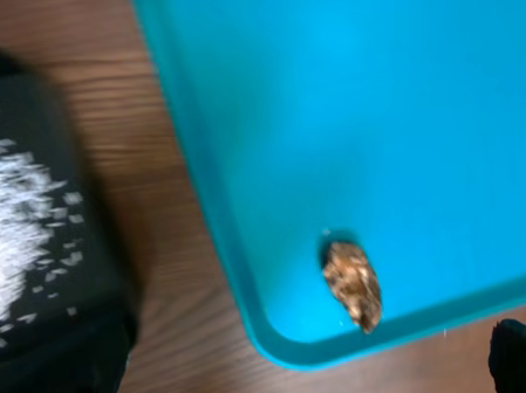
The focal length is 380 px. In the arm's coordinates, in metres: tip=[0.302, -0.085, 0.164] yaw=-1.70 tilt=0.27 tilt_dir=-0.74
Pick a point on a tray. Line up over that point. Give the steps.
Tray: at (398, 115)
Spot straight below the gripper: (269, 190)
Gap right in the picture ≈ 0.089 m
Gap up in the picture ≈ 0.052 m
Picture right, in the arm's axes = (cos(yaw), sin(yaw)) = (cos(-1.70), sin(-1.70)) = (-0.129, -0.992)
Picture up, in the arm's axes = (-sin(yaw), cos(yaw)) = (0.992, -0.129)
Move = gap right × picture right + gap up × picture up = 0.089 × (-0.129, -0.992) + 0.052 × (0.992, -0.129) = (0.040, -0.095) m
Goal = tip + move = (0.302, -0.085) + (0.040, -0.095) = (0.342, -0.180) m
Length of the move = √(0.040² + (-0.095)²) = 0.103 m
Lined up before the move (within 0.02 m)? 0.103 ≥ 0.02, so no
